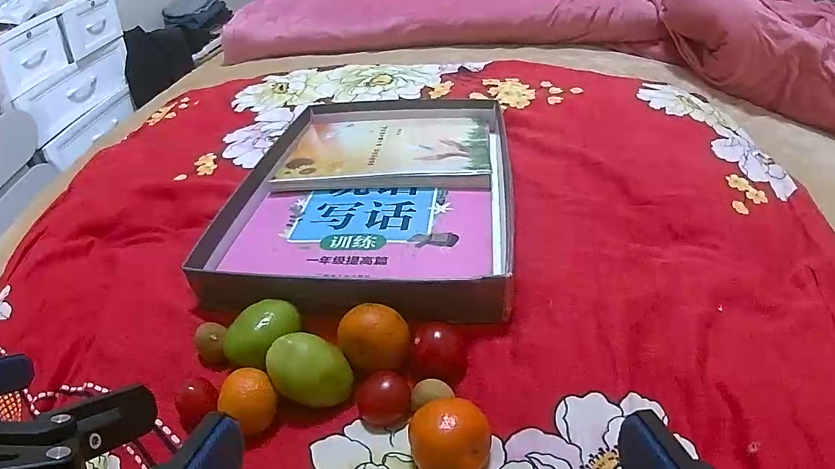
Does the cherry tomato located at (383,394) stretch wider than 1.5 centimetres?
Yes.

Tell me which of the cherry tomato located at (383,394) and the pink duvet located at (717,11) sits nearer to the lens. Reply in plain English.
Of the cherry tomato located at (383,394) and the pink duvet located at (717,11), the one in front from the camera's view is the cherry tomato.

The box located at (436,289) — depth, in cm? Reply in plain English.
The z-distance from the camera to the box located at (436,289) is 26.4 centimetres.

